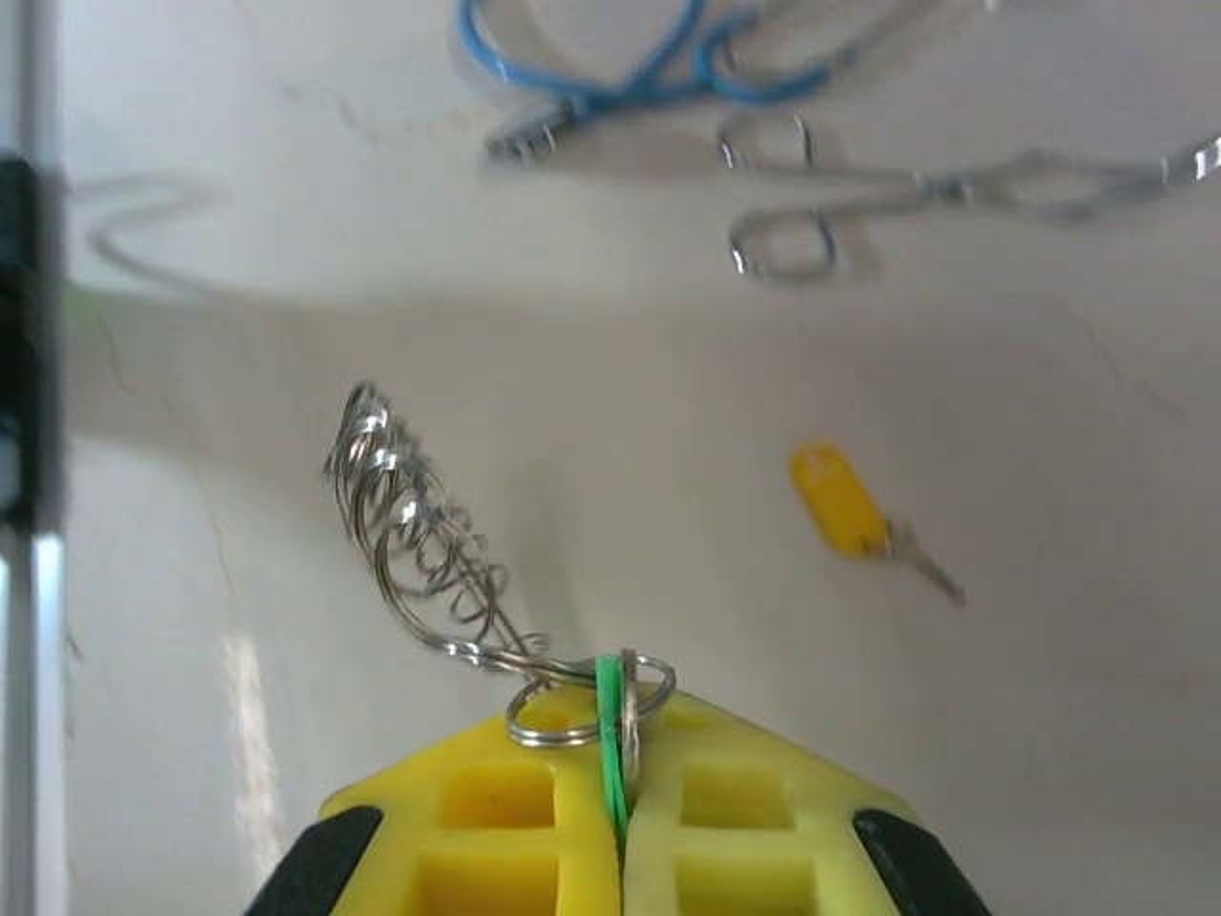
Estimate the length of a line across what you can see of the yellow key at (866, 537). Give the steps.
Real size ≈ 2.1 cm
Edges: (845, 556), (888, 518)
Size in the image = √((888 - 845)² + (556 - 518)²) = 57 px
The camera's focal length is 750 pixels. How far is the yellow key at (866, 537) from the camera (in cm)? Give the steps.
Distance = focal length × real size / size in the image = 750 × 2.1 / 57 = 27.6 cm
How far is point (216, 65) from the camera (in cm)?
39.5
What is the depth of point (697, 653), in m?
0.25
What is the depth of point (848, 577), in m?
0.26
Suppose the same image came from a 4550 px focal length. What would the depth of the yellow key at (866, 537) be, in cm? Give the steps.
Distance = focal length × real size / size in the image = 4550 × 2.1 / 57 = 167.6 cm
